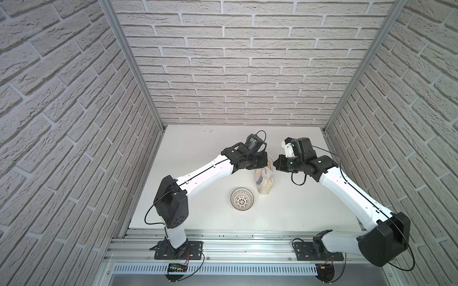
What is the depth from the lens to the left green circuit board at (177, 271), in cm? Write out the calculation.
Edge pixels: (168, 271), (186, 271)
Physical size: about 7.2 cm
Size in pixels = 186 - 168 = 18 px
Focal length: about 170 px
Distance = focal length * physical size / size in pixels = 170 * 7.2 / 18 = 68.0 cm
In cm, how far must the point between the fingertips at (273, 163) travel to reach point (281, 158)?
11.1
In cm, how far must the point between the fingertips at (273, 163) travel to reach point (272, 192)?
19.8
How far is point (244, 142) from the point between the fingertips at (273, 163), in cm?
23.6
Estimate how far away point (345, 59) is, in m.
0.891
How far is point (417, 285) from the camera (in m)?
0.643
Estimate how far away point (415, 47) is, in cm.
64.8
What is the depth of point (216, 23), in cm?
76.8
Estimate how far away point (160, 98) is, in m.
1.082
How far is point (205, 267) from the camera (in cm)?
71.4
